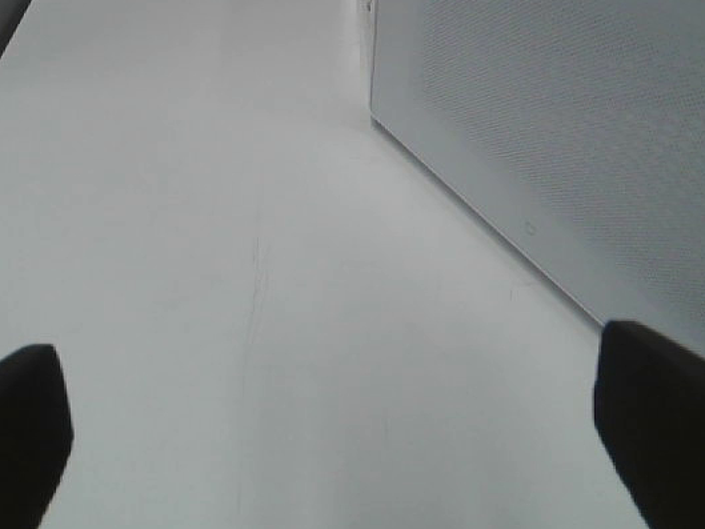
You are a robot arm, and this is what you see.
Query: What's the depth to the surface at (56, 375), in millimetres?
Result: 116 millimetres.
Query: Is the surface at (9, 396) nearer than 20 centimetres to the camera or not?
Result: Yep.
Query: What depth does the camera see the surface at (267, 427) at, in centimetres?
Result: 39.8 centimetres.
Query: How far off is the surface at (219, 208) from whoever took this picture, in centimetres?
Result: 51.0 centimetres.
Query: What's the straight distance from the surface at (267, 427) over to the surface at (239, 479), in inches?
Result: 1.3 inches.
